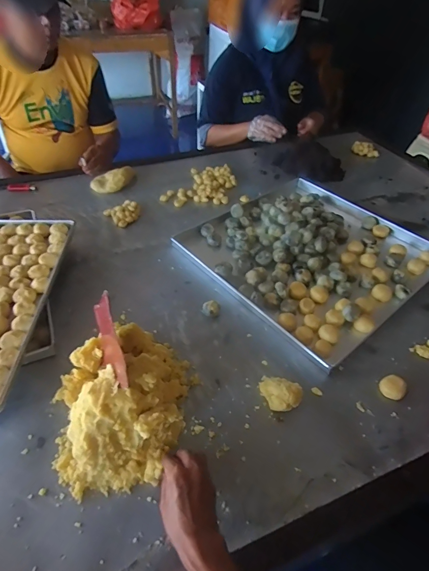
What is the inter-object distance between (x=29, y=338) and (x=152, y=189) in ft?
1.957

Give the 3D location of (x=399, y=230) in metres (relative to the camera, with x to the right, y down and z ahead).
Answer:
(0.516, -0.155, 1.010)

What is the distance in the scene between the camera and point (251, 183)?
1.210 meters

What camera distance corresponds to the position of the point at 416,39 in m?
2.149

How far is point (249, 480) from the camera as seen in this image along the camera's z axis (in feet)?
1.783

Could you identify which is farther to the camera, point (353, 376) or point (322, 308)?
point (322, 308)

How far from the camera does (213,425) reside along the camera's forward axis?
603 millimetres

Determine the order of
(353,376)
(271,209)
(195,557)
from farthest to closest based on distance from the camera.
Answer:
(271,209)
(353,376)
(195,557)

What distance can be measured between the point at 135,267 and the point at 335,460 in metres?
0.589

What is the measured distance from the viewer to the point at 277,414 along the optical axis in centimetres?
61.8

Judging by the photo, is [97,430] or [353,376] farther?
[353,376]

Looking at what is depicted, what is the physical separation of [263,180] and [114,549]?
1058 millimetres

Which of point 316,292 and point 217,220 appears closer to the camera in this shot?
point 316,292

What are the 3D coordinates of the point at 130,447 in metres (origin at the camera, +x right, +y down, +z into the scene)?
(-0.125, 0.242, 0.540)

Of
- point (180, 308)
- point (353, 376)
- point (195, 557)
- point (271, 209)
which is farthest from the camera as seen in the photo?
point (271, 209)

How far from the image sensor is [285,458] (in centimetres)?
56.8

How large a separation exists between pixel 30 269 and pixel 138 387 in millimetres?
415

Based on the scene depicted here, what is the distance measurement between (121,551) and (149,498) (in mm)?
70

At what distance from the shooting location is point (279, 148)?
4.186ft

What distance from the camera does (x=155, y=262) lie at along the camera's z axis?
88.7 cm

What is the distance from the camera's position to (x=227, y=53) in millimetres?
1332

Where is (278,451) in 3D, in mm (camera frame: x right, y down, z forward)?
(102, 265, 576)

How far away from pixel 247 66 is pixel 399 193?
28.24 inches
